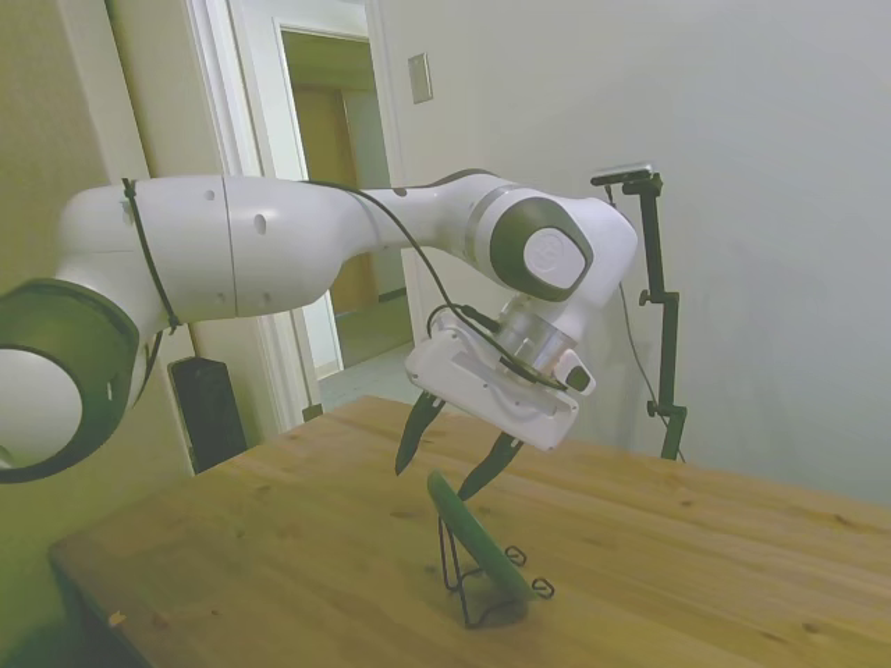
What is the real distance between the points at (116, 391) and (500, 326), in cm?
34.6
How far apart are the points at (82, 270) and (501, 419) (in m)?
0.399
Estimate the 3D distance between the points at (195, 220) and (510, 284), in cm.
26.4
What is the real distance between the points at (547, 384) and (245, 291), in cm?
32.3
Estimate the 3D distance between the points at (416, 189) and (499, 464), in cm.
31.1
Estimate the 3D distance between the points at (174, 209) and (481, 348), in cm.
30.4
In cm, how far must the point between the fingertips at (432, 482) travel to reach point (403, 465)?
4.9
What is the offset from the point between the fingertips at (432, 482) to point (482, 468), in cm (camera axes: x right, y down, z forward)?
5.6, -1.5, 0.3
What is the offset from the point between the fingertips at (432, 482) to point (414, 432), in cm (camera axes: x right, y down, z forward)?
-1.8, -6.2, -3.2
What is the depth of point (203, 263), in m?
0.373
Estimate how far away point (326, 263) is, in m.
0.424
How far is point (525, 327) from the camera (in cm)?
54.4
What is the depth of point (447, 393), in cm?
56.1
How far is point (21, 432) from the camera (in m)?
0.298
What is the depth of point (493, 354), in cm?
56.0
